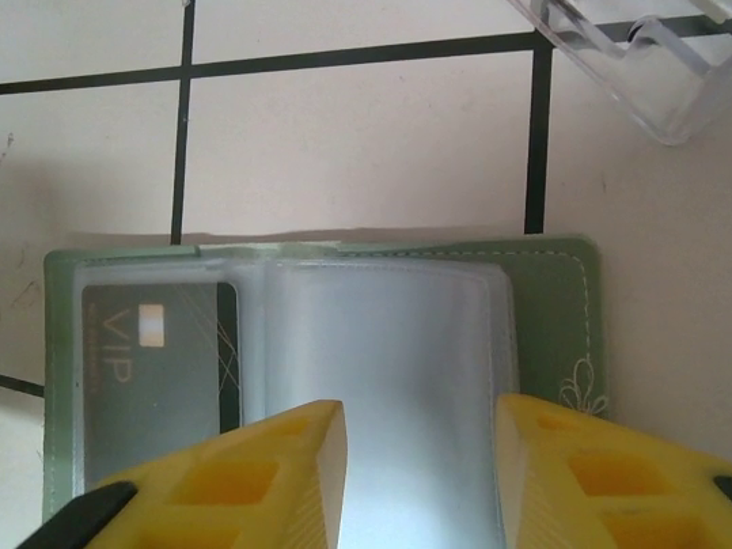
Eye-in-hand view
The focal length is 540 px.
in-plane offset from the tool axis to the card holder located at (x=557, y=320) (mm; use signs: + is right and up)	[28, 8]
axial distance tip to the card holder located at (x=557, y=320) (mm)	21
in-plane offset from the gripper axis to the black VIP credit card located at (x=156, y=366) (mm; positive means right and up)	[-69, -24]
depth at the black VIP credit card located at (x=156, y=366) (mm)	142
